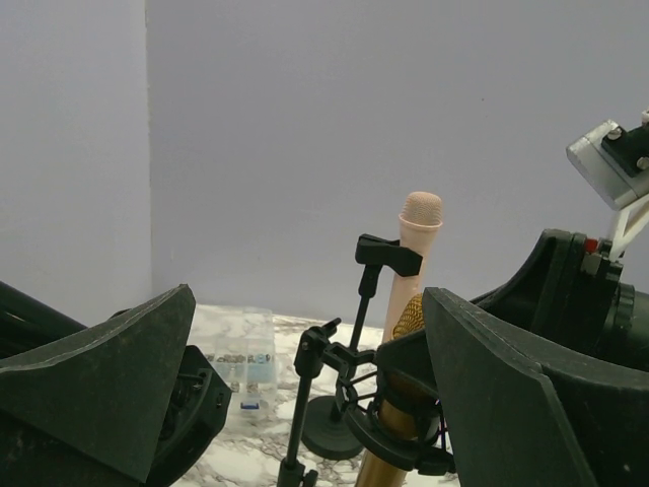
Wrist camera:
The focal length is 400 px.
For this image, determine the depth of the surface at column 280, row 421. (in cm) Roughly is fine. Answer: 60
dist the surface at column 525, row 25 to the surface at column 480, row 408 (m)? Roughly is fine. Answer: 0.73
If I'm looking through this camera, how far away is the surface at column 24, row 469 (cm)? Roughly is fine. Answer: 7
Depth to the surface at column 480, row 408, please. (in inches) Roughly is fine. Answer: 4
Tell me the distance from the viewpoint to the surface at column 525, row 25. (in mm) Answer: 637
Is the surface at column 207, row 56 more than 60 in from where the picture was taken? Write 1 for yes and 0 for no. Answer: 0
